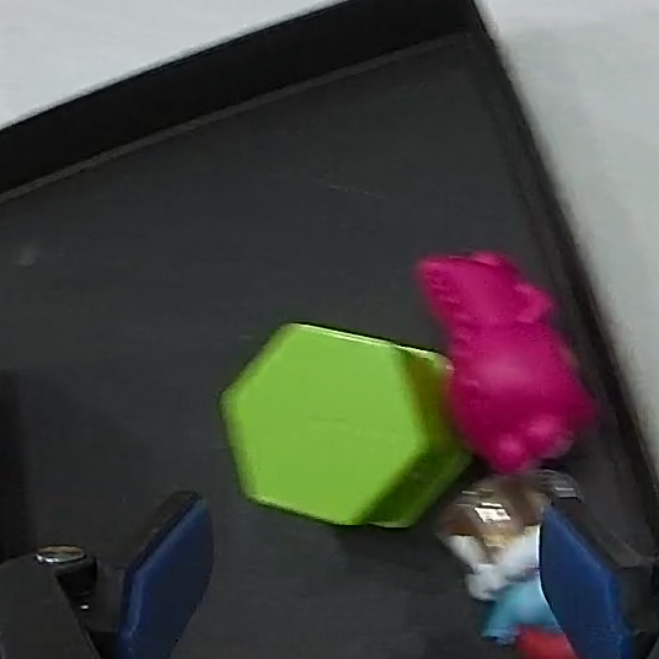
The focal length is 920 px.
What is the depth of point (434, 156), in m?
0.30
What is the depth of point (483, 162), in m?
0.29
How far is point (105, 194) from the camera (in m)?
0.33
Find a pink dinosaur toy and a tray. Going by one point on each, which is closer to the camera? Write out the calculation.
Pink dinosaur toy: pixel (521, 406), depth ≈ 22.3 cm
Tray: pixel (105, 256), depth ≈ 31.3 cm
Compare the depths: 22.3 < 31.3
Closer to the camera: pink dinosaur toy
